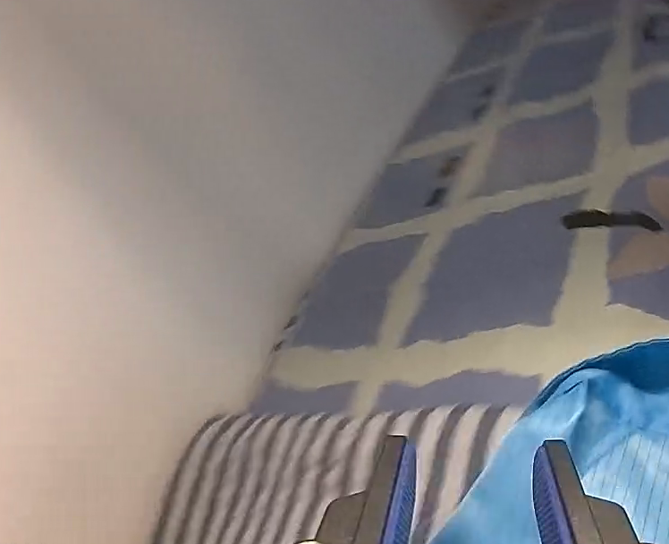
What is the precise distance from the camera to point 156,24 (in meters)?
0.50

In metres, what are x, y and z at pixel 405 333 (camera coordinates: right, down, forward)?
(0.052, 0.045, 0.401)

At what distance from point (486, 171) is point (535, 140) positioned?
5.6cm

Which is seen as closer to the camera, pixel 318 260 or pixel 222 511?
pixel 222 511

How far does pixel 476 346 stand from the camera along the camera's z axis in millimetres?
337

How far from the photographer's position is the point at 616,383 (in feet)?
0.69

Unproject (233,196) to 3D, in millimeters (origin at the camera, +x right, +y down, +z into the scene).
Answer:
(-105, -77, 556)

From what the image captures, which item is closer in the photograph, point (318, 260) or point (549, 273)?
point (549, 273)

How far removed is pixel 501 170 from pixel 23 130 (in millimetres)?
430

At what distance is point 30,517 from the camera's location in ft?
1.21

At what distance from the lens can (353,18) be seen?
707mm

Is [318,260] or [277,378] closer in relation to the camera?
[277,378]

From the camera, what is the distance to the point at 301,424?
1.262ft

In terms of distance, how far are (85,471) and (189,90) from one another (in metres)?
0.37

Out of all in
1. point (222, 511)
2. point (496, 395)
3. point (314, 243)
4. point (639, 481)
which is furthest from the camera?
point (314, 243)

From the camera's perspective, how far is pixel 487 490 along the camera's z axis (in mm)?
226

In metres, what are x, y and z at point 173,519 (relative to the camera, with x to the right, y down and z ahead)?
(-0.141, 0.194, 0.404)

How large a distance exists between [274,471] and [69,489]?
0.19 metres

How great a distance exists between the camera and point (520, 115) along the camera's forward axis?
1.773 feet

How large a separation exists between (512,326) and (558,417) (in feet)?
0.40

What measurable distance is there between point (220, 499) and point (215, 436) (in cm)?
6.9

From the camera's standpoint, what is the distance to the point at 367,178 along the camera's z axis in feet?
2.28

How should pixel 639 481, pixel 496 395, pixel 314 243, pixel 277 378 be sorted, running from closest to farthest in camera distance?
pixel 639 481
pixel 496 395
pixel 277 378
pixel 314 243
